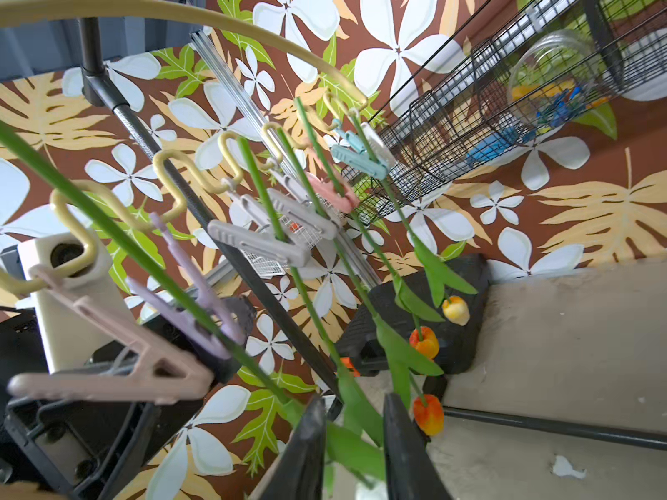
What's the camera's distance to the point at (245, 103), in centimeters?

85 cm

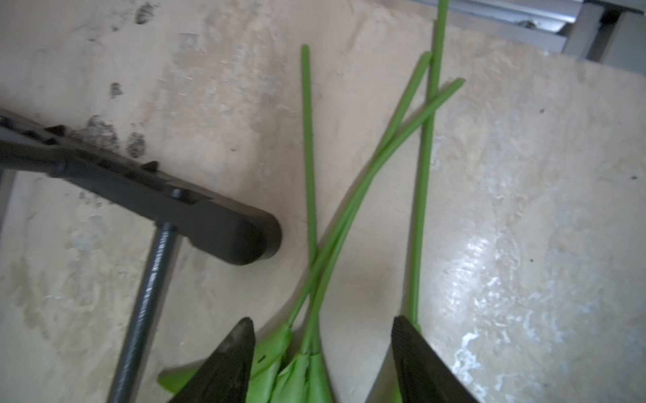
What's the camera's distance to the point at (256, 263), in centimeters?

15 cm

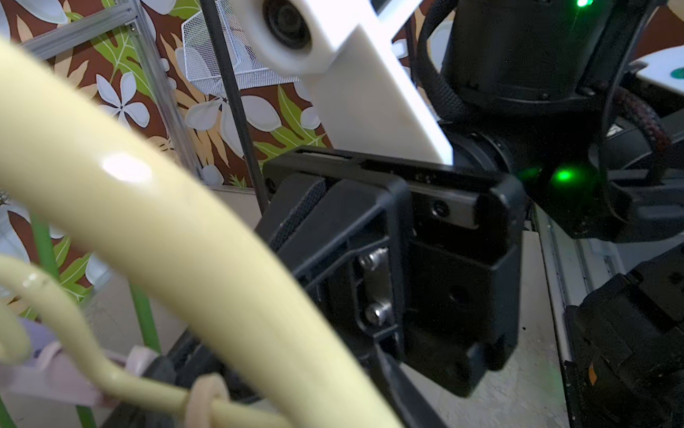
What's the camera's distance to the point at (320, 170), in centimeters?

14 cm

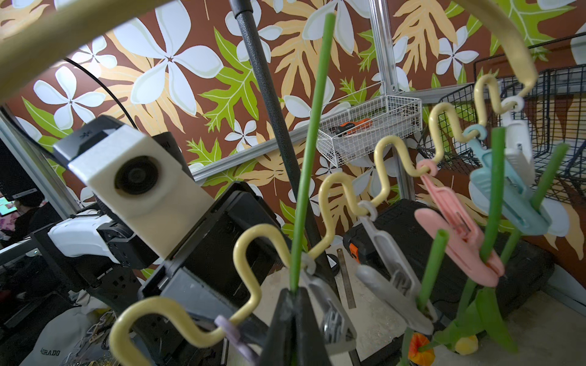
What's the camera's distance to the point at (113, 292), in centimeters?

38 cm

